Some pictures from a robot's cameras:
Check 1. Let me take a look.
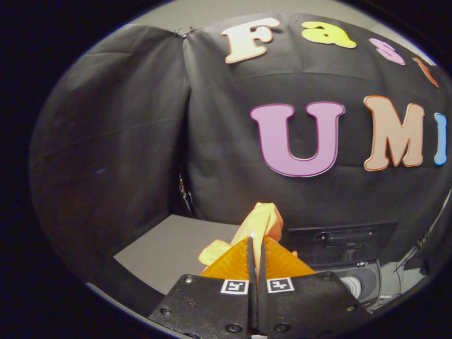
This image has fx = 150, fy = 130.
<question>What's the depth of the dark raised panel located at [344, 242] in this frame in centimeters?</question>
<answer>28.7</answer>
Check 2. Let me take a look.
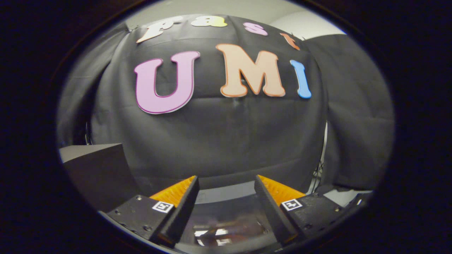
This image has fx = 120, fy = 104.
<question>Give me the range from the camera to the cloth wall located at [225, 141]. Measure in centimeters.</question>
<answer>36.5</answer>
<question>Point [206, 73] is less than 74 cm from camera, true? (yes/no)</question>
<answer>Yes</answer>
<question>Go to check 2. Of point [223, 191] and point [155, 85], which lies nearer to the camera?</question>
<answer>point [155, 85]</answer>
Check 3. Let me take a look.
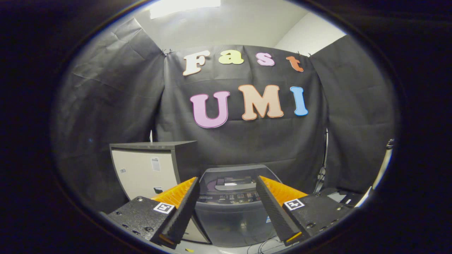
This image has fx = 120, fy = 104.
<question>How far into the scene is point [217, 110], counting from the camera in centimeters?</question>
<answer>74.8</answer>
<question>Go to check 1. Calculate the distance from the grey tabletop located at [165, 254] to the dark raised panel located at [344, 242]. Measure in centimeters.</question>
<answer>54.5</answer>
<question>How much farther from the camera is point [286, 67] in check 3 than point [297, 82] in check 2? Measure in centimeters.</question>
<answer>39.8</answer>
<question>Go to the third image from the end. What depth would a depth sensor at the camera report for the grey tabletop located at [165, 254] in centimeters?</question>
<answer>39.8</answer>
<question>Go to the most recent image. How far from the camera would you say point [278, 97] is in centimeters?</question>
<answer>76.3</answer>
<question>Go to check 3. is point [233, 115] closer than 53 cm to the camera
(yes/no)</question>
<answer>No</answer>
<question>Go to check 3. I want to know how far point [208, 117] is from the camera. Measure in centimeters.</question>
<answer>74.2</answer>
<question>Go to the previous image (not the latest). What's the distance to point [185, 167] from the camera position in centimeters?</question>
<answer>33.9</answer>
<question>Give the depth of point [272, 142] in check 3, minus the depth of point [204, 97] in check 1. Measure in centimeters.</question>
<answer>13.8</answer>
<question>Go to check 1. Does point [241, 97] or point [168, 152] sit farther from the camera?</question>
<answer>point [168, 152]</answer>
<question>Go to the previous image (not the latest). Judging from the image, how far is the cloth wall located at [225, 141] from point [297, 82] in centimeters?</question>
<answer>45.1</answer>
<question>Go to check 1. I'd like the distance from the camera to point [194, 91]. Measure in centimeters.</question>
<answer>61.1</answer>
